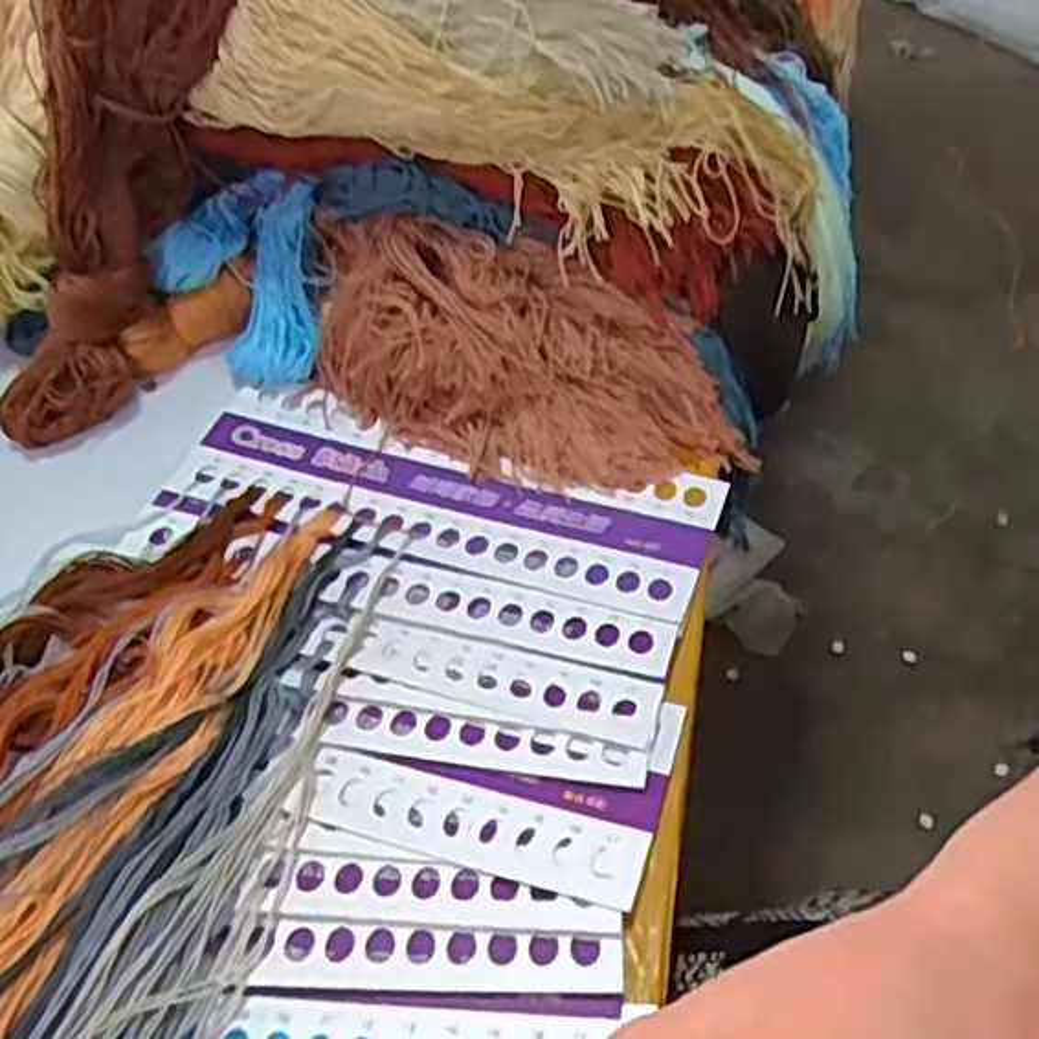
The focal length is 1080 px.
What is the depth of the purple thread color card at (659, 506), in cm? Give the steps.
Endpoints: (228, 412), (715, 522)
True span ~ 22.7 cm
Apparent span = sqrt((715 - 228)**2 + (522 - 412)**2) = 499 px
Distance = focal length * true span / apparent span = 1080 * 22.7 / 499 = 49.1 cm
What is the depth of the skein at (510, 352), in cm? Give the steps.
Endpoints: (318, 369), (756, 462)
True span ~ 20.1 cm
Apparent span = sqrt((756 - 318)**2 + (462 - 369)**2) = 448 px
Distance = focal length * true span / apparent span = 1080 * 20.1 / 448 = 48.5 cm
